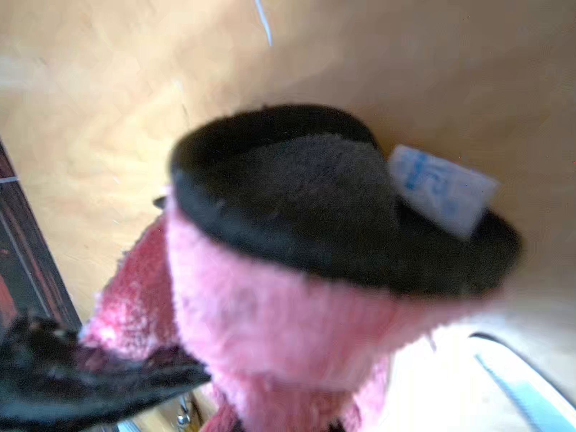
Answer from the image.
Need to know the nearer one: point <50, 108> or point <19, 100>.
Point <50, 108>

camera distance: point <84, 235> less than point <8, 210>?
Yes

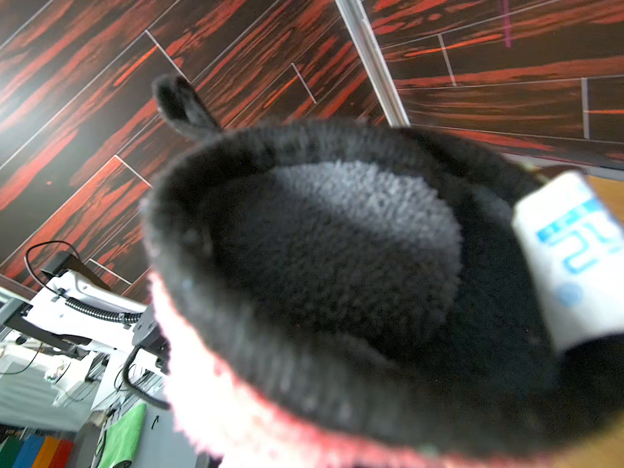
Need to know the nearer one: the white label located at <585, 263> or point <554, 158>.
The white label located at <585, 263>

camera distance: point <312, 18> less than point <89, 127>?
No

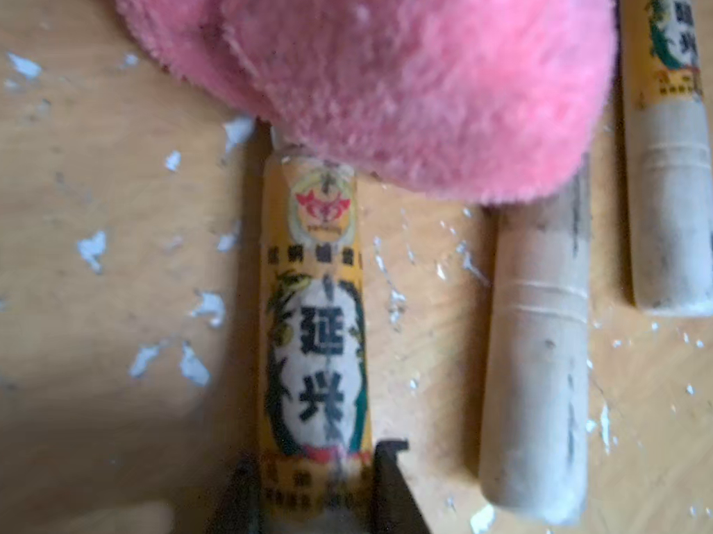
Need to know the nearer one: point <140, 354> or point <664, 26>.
Point <140, 354>

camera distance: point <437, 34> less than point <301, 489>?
Yes

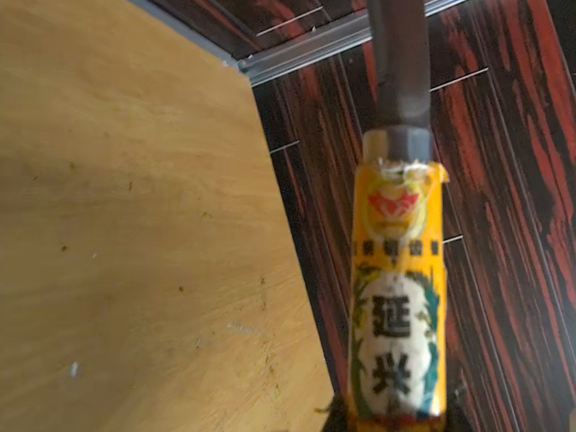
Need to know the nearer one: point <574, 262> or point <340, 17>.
Point <574, 262>

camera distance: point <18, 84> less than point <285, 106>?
Yes

